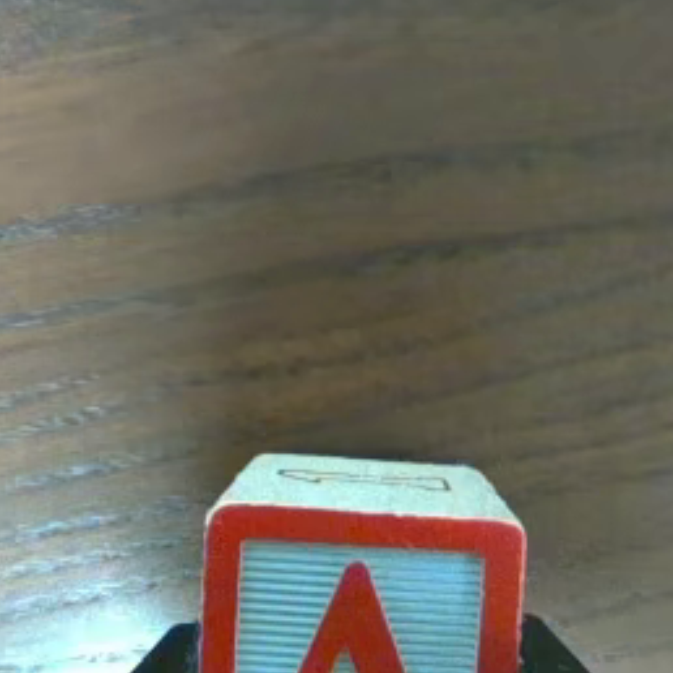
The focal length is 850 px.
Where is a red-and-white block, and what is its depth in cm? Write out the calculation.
Pixel: (363, 551)
Edges: (201, 629), (518, 650)
Apparent span = √((518 - 201)² + (650 - 629)²) = 318 px
Physical span ≈ 3.0 cm
Distance = focal length · physical span / apparent span = 850 · 3.0 / 318 = 8.0 cm
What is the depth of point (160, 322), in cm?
11.0
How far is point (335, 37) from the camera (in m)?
0.108
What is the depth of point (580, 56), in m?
0.107
